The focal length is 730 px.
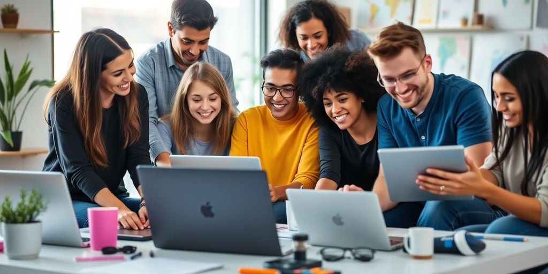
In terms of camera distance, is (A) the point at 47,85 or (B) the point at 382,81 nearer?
(B) the point at 382,81

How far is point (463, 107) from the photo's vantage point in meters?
2.58

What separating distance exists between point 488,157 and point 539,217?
36 cm

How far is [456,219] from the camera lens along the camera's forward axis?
236 centimetres

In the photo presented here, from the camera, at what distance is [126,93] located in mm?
2848

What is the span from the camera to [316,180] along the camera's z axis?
3.09 m

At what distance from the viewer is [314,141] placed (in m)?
3.16

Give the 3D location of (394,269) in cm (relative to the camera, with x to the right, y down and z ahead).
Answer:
(26, 29, 158)

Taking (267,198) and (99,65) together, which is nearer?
(267,198)

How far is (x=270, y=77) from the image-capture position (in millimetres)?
3213

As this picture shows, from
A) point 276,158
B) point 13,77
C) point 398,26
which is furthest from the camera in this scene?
point 13,77

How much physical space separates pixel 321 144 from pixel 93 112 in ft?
3.07

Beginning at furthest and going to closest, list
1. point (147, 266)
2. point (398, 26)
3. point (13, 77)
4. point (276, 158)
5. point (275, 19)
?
point (275, 19) → point (13, 77) → point (276, 158) → point (398, 26) → point (147, 266)

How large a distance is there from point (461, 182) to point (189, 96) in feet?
5.31

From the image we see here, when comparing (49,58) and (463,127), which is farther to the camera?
(49,58)

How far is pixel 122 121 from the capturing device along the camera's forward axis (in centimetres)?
294

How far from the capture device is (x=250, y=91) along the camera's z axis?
6.30m

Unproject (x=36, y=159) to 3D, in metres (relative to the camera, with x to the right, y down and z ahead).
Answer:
(-1.47, 0.14, 4.52)

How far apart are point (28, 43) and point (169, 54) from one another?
1.34 metres

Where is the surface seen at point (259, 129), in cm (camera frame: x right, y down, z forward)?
(-6, -3, 328)

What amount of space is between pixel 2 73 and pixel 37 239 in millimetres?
2790

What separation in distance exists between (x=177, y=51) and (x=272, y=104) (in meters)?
0.64

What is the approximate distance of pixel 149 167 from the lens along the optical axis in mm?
1827
